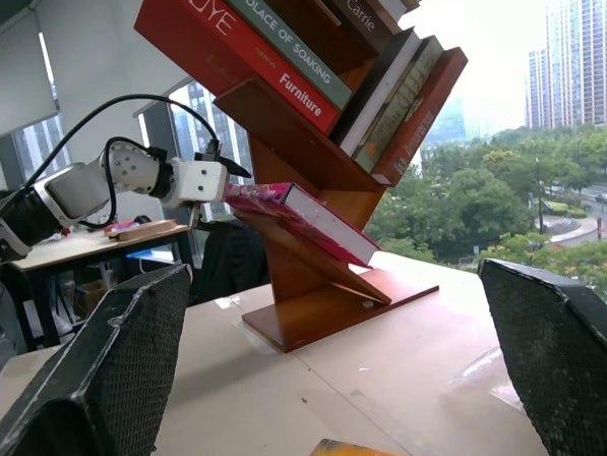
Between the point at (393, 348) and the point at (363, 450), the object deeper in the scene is the point at (393, 348).
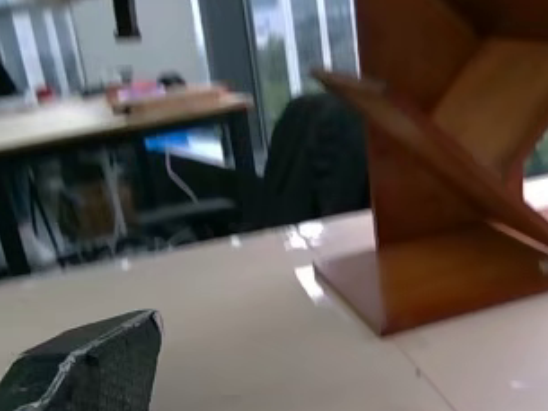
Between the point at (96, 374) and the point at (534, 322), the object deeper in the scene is the point at (534, 322).
